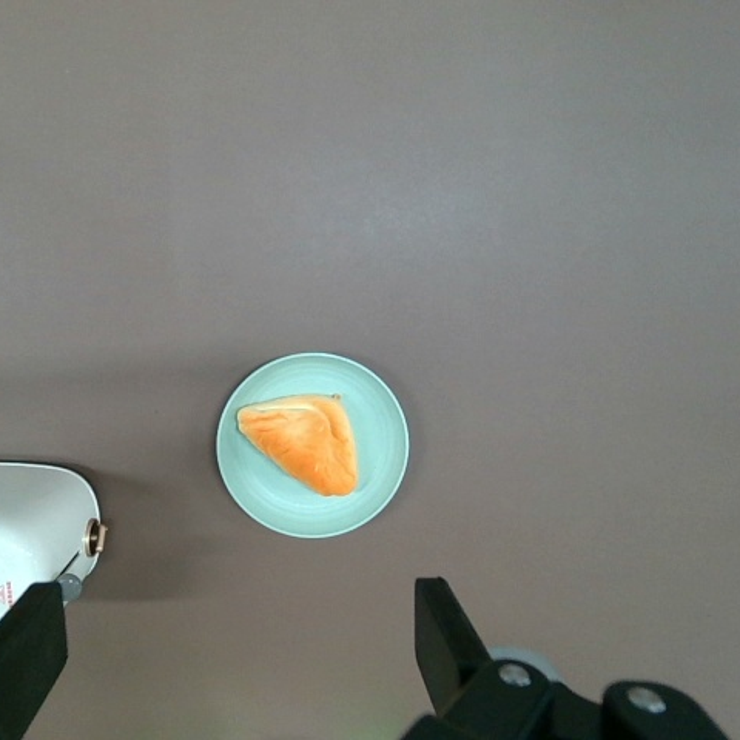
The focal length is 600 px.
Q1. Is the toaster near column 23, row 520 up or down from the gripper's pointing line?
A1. down

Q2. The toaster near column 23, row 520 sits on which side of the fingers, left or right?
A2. left

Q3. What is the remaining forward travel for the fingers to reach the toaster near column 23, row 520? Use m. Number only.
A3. 0.352

